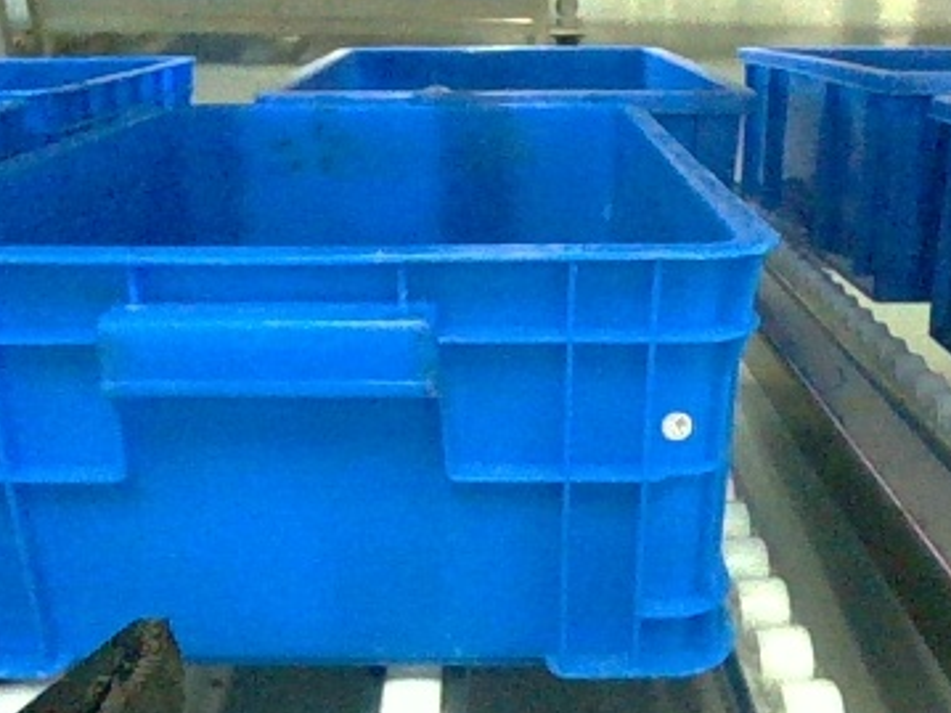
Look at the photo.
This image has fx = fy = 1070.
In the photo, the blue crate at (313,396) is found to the left of the gripper.
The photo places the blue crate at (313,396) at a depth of 32.8 cm.
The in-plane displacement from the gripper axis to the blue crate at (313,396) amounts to 7.1 cm left and 8.8 cm down.
